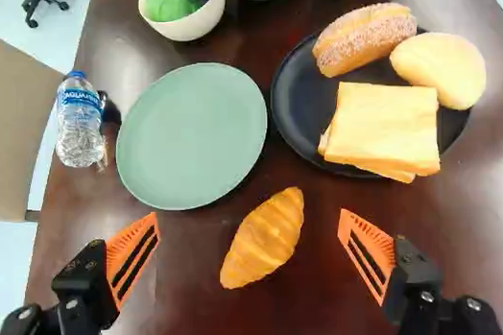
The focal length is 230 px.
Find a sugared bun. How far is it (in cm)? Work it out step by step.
Position in the image: (363, 36)
Edges: (353, 11), (374, 60)
Size in the image = √((374 - 353)² + (60 - 11)²) = 53 px
Actual size ≈ 7.1 cm
Distance from the camera = focal length · actual size / size in the image = 230 · 7.1 / 53 = 30.8 cm
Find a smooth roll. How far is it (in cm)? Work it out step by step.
Position in the image: (441, 69)
Edges: (406, 39), (482, 92)
Size in the image = √((482 - 406)² + (92 - 39)²) = 93 px
Actual size ≈ 10.7 cm
Distance from the camera = focal length · actual size / size in the image = 230 · 10.7 / 93 = 26.5 cm
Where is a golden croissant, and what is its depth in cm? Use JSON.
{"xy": [263, 238], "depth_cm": 25.3}
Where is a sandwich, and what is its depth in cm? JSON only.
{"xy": [383, 129], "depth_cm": 25.9}
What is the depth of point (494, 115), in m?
0.277
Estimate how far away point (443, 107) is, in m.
0.287
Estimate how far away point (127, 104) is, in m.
0.438
